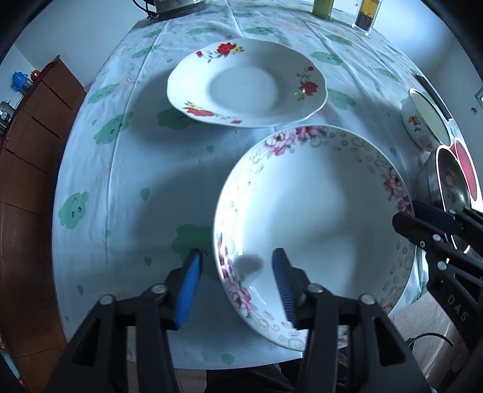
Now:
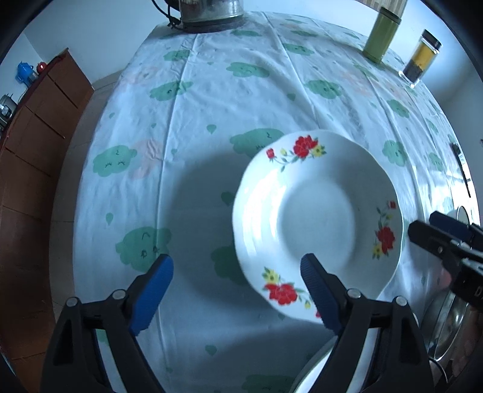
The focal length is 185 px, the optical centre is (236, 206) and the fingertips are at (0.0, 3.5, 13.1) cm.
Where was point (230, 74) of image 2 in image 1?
[187, 35]
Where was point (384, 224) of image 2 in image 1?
[305, 81]
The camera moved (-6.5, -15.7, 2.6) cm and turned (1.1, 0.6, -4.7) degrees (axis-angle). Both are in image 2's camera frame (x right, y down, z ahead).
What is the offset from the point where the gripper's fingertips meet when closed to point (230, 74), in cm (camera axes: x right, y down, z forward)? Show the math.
In image 1: (187, 35)
Lens distortion: too large to triangulate
Depth by eye: about 22.7 cm
Right of the camera: about -0.9 cm
Down from the camera: about -19.9 cm
From the fingertips = (right, down, depth) - fingertips = (-0.9, -19.9, 22.7) - (0.0, 3.5, 13.1) = (-0.9, -23.4, 9.6) cm
Between the fingers? no
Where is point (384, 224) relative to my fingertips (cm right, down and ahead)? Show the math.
In image 1: (305, 81)
Lens distortion: too large to triangulate
Depth by eye: about 14.9 cm
Right of the camera: about 15.7 cm
Down from the camera: about 1.8 cm
From the fingertips = (right, down, depth) - fingertips = (15.7, 1.8, 14.9) - (0.0, 3.5, 13.1) = (15.7, -1.7, 1.8) cm
Between the fingers? no
